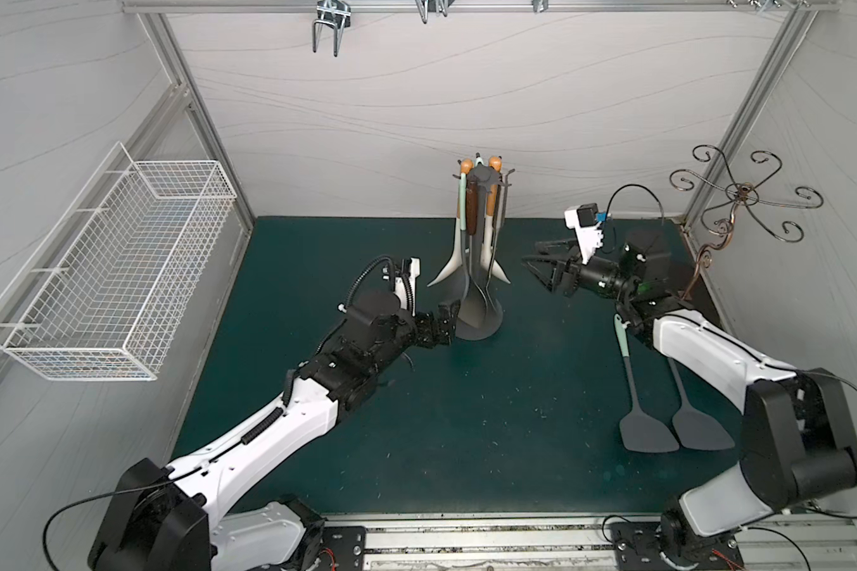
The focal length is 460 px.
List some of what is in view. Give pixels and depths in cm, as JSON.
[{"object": "grey spatula mint handle", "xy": [640, 433], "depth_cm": 85.2}, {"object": "copper mug tree stand", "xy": [727, 208], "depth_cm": 86.2}, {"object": "steel turner wood handle", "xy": [477, 177], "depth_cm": 73.7}]
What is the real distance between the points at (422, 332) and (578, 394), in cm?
40.0
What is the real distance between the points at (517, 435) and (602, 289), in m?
0.334
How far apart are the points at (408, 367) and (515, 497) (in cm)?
32.0
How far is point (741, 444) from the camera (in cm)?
49.5
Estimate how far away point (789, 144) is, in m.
0.918
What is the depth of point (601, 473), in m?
0.832
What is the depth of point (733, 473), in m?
0.546
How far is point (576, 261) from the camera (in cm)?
73.9
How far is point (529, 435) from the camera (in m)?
0.874
